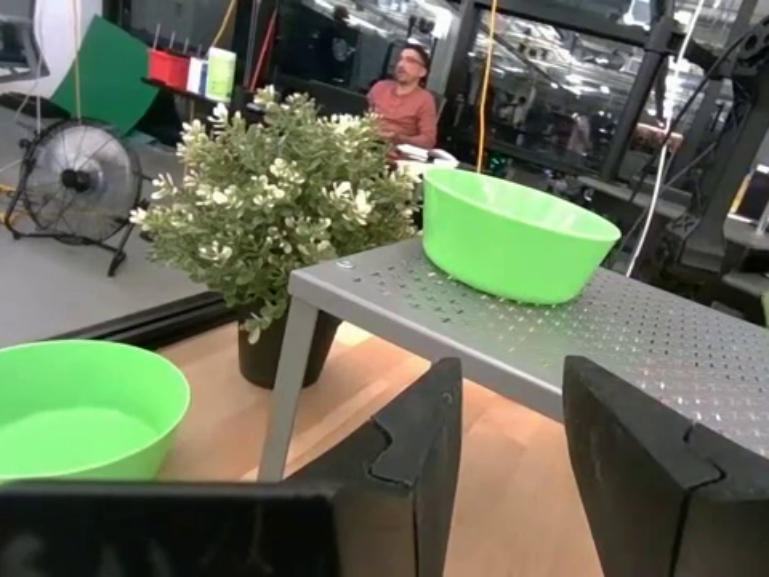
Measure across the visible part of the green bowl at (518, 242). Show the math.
True size ≈ 9.8 cm
Edge pixels: (425, 216), (597, 266)
Size in pixels = sqrt((597 - 425)^2 + (266 - 216)^2) = 179 px
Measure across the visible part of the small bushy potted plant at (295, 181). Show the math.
True size ≈ 14.8 cm
Edge pixels: (202, 283), (356, 117)
Size in pixels = sqrt((356 - 202)^2 + (283 - 117)^2) = 226 px
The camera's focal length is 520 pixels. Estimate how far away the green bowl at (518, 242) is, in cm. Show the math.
Depth = focal length * true size / size in pixels = 520 * 9.8 / 179 = 28.5 cm
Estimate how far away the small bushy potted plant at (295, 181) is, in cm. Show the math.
Depth = focal length * true size / size in pixels = 520 * 14.8 / 226 = 34.1 cm
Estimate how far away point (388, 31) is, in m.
3.243
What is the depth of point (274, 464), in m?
0.273
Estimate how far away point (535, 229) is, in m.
0.260
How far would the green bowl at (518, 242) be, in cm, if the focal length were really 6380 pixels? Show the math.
Depth = focal length * true size / size in pixels = 6380 * 9.8 / 179 = 349.3 cm
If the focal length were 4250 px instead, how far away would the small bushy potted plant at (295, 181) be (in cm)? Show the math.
Depth = focal length * true size / size in pixels = 4250 * 14.8 / 226 = 278.3 cm
